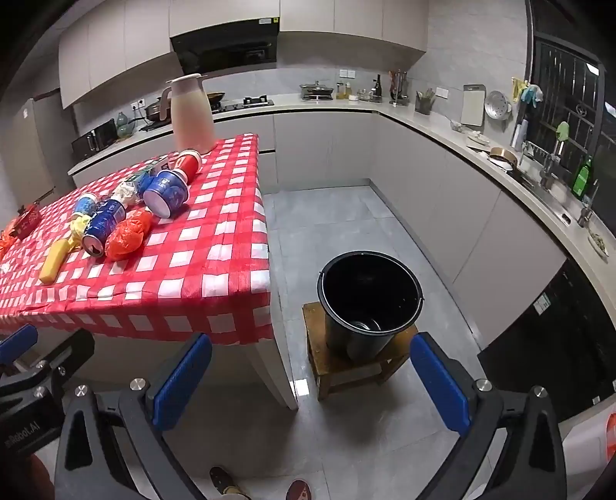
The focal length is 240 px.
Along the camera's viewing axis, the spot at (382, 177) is 74 in out.
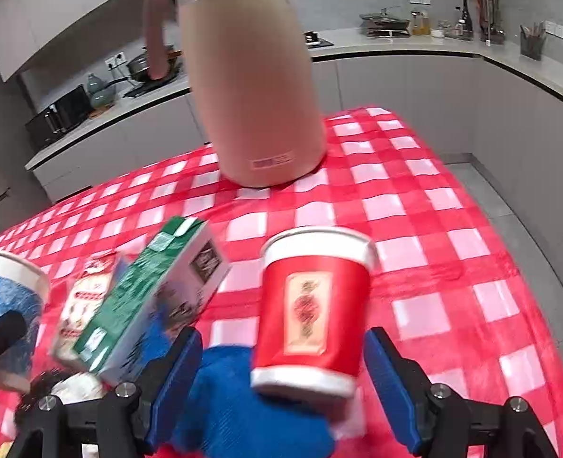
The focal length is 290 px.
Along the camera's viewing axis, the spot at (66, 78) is 62 in out.
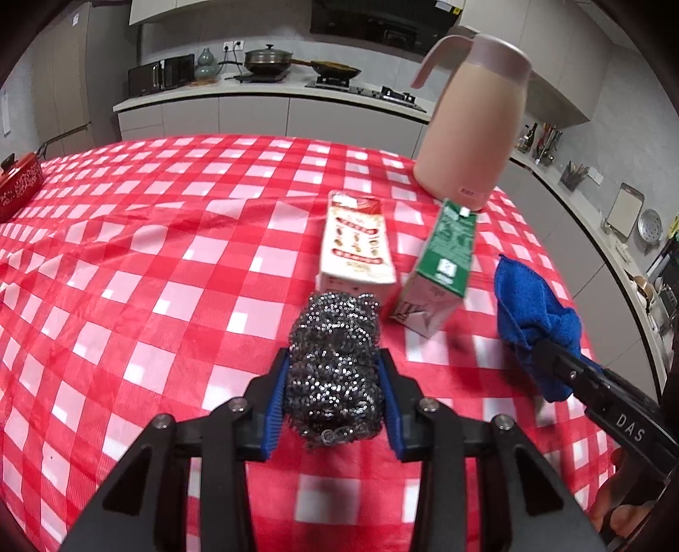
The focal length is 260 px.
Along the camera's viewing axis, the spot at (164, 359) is 6 in out.
